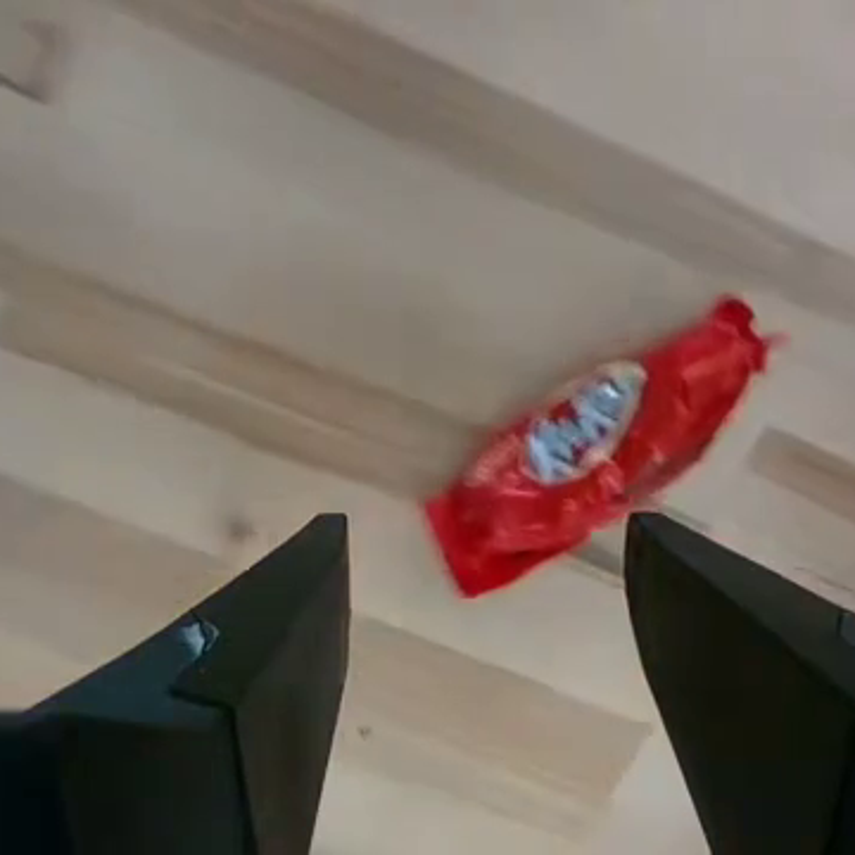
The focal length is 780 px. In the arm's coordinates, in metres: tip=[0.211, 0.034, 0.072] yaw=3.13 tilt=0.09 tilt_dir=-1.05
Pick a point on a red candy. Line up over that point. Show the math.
Red candy: pixel (594, 452)
Going straight down, the gripper lands at: (493, 401)
Gap right in the picture ≈ 0.022 m
Gap up in the picture ≈ -0.007 m
Picture right, in the arm's axes = (cos(yaw), sin(yaw)) = (cos(3.13), sin(3.13)) = (-1.000, 0.012)
Picture up, in the arm's axes = (-sin(yaw), cos(yaw)) = (-0.012, -1.000)
Move = gap right × picture right + gap up × picture up = 0.022 × (-1.000, 0.012) + (-0.007) × (-0.012, -1.000) = (-0.022, 0.007) m
New position = tip + move = (0.211, 0.034) + (-0.022, 0.007) = (0.189, 0.041) m
Length of the move = √((-0.022)² + 0.007²) = 0.023 m
Lined up already (within 0.02 m)? 0.023 ≥ 0.02, so no
